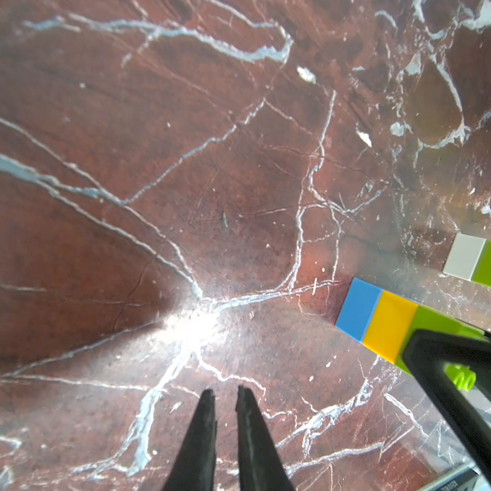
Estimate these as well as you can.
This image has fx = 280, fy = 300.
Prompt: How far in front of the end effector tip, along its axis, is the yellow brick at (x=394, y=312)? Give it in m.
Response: Roughly 0.06m ahead of the tips.

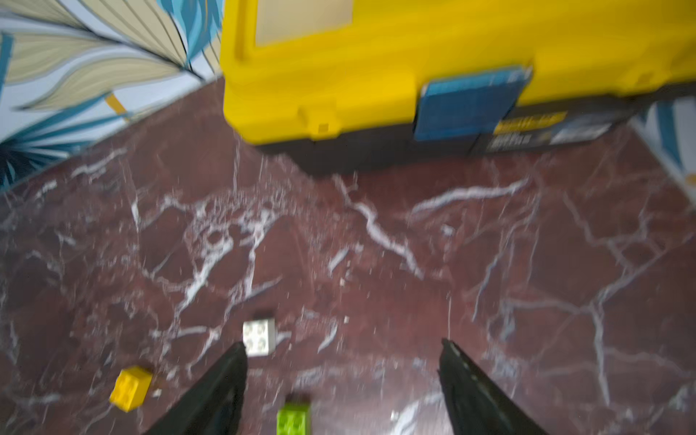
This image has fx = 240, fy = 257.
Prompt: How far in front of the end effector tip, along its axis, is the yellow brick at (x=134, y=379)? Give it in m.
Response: Roughly 0.12m ahead of the tips.

